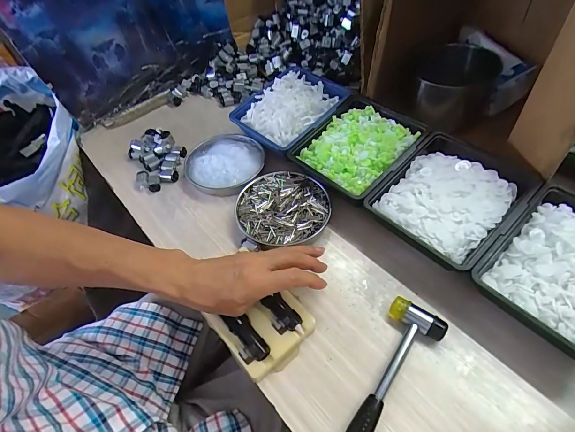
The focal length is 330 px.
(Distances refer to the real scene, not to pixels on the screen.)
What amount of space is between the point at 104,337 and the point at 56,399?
0.13 meters

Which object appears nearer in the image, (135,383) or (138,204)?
(135,383)

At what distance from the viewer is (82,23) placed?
1.835 ft

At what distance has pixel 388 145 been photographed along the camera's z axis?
0.46m

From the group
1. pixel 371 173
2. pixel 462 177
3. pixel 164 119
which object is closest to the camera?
pixel 462 177

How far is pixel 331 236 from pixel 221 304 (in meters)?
0.19

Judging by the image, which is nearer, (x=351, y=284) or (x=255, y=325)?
(x=255, y=325)

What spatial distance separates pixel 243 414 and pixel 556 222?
1.411 feet

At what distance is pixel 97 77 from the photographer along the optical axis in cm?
61.7

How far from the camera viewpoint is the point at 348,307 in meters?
0.40

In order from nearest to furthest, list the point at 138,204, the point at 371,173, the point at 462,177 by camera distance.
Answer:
the point at 462,177, the point at 371,173, the point at 138,204

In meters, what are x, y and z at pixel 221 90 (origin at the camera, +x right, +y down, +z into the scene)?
(-0.144, -0.271, 0.704)

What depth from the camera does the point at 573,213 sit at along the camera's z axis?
1.195ft

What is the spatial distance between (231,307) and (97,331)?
0.26m

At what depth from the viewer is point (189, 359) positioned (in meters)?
0.47

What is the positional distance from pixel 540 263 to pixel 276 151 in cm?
37.2

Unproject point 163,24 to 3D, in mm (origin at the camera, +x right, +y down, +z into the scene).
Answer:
(-248, -381, 649)

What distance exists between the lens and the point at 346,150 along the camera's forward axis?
0.47m

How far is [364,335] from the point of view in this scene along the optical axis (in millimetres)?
370

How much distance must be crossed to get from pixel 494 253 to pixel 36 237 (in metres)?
0.48

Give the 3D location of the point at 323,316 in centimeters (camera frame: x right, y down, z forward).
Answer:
(4.3, 12.0, 38.9)

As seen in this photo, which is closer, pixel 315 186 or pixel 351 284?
pixel 351 284

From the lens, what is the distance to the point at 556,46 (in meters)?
0.36
